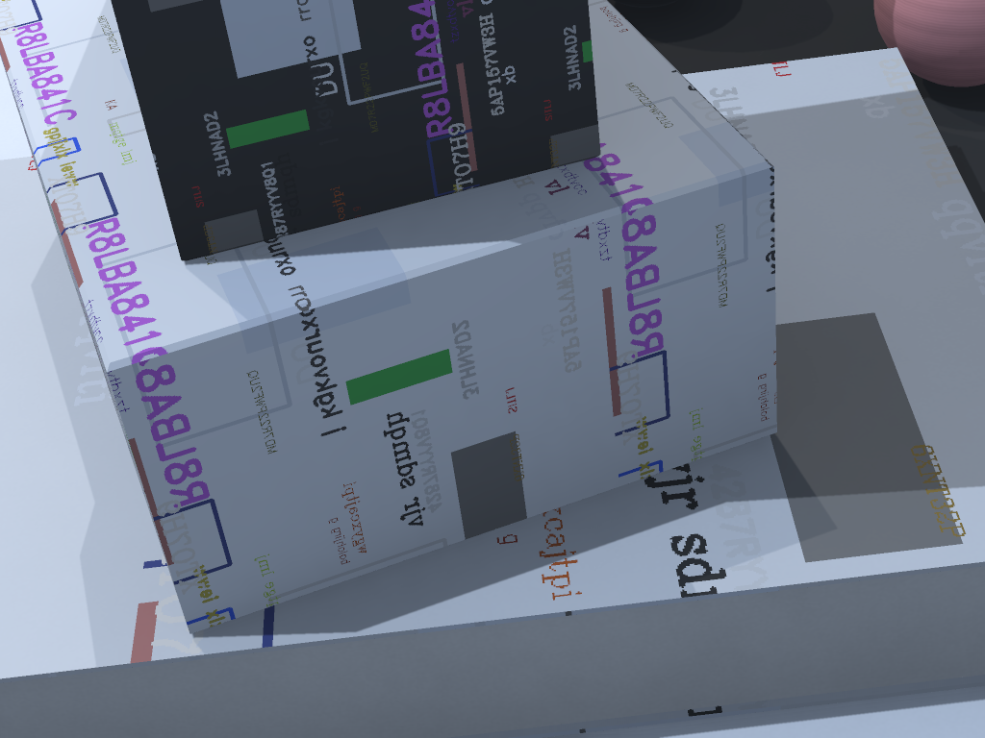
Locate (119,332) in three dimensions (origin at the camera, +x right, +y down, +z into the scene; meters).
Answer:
(-0.052, -0.005, 0.248)

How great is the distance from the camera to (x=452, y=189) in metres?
0.265

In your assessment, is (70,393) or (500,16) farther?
(70,393)

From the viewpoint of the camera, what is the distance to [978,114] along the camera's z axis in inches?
16.60

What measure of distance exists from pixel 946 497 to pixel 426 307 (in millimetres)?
91

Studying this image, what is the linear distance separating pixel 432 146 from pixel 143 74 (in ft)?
0.144

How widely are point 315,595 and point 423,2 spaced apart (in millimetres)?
95

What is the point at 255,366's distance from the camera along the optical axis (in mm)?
251

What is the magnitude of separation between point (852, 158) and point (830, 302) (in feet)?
0.161

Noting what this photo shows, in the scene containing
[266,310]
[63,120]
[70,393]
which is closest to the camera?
[266,310]

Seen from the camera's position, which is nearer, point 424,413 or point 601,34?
point 424,413

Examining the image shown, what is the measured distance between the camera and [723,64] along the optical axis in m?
0.453

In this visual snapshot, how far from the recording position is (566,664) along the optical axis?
28.1 cm

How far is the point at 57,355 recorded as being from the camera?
33.8 cm

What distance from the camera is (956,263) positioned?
0.329m

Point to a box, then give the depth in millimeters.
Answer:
[407, 326], 256 millimeters

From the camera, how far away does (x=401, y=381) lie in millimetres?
261

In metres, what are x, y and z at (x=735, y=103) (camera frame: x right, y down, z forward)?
(0.053, -0.058, 0.382)
